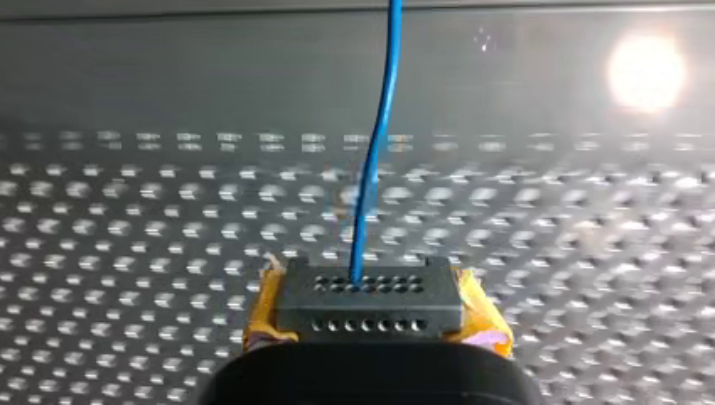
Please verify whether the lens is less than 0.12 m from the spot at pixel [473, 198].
No.
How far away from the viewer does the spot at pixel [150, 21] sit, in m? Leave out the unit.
0.225
